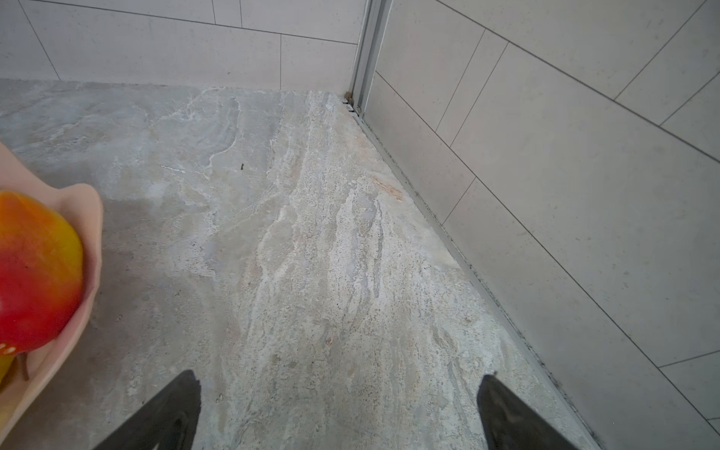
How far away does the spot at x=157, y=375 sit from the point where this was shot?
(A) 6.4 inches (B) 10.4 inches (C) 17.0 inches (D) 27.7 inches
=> A
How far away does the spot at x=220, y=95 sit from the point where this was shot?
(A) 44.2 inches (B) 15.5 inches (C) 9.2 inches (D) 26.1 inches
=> B
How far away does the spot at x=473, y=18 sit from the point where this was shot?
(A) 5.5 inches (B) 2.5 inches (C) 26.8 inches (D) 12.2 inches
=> D
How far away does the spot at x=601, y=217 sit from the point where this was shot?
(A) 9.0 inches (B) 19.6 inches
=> A
